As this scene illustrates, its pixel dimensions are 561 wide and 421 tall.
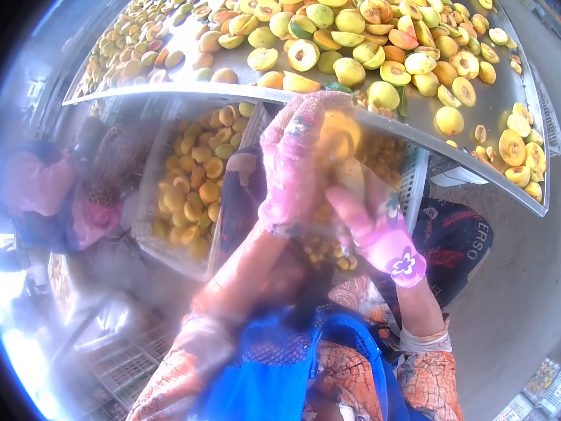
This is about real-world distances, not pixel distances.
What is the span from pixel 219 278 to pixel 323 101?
243 millimetres

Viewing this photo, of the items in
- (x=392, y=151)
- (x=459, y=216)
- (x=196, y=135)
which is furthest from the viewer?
(x=196, y=135)

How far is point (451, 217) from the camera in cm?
26.4

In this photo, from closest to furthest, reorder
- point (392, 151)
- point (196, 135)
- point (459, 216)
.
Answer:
point (459, 216), point (392, 151), point (196, 135)

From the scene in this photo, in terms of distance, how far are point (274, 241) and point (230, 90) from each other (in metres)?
0.300

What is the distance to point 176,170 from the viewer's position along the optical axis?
1.999 ft

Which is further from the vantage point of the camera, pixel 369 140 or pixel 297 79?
pixel 369 140

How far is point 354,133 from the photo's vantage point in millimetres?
184

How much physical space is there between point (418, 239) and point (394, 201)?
0.198 metres

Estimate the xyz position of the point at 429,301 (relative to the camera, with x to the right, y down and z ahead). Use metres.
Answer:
(0.183, 0.115, 0.204)

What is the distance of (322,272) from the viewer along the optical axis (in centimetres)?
38.5

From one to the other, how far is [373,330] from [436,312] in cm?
11.7

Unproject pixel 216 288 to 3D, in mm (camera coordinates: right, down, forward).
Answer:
(-88, 103, 268)

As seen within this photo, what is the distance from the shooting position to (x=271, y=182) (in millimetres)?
187

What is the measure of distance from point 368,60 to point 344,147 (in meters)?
0.253

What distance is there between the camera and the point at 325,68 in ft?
1.103

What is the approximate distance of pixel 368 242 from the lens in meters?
0.184

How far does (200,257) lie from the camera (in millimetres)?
614

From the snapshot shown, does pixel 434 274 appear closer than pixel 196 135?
Yes

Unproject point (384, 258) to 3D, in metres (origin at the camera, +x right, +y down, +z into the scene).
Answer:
(0.098, 0.045, 0.185)

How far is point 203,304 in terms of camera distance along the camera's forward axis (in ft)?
0.889

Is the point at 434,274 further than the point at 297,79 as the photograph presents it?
No

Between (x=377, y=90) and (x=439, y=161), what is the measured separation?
0.723 feet
